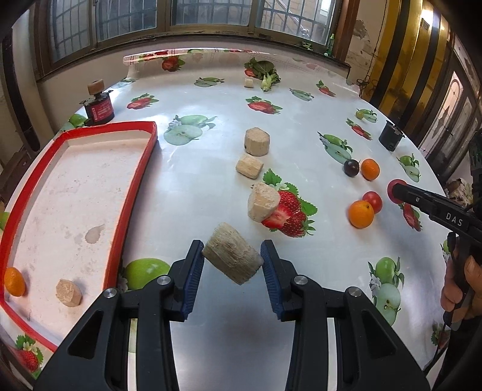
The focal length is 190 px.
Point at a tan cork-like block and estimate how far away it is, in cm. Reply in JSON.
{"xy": [231, 262], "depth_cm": 10.2}
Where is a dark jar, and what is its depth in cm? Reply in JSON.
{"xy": [98, 106], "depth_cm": 25.4}
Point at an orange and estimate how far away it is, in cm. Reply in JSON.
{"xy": [361, 214], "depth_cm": 18.0}
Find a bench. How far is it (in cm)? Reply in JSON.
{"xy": [211, 180], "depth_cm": 21.7}
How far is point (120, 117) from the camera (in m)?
0.302
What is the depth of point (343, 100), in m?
0.510
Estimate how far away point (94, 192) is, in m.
0.185
